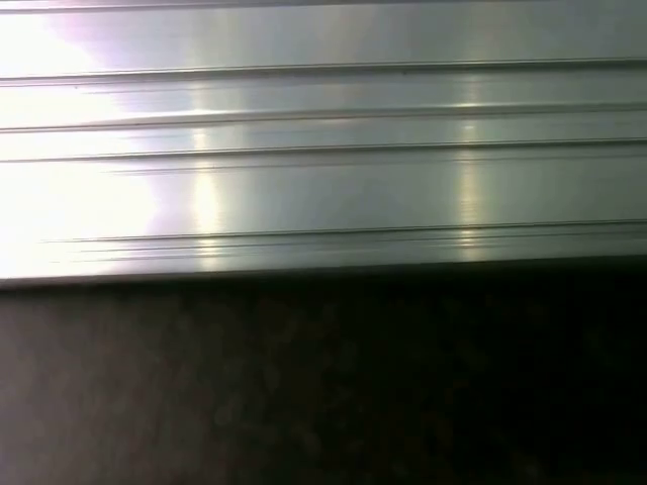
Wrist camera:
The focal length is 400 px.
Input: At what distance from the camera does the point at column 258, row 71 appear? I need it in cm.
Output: 19.3 cm
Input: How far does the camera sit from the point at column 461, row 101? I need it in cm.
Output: 19.2 cm
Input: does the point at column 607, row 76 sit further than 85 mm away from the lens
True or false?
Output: true
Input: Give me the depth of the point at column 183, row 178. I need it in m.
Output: 0.195 m
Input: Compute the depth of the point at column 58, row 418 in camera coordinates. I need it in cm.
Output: 16.1 cm
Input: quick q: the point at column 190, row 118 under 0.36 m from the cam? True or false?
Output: true
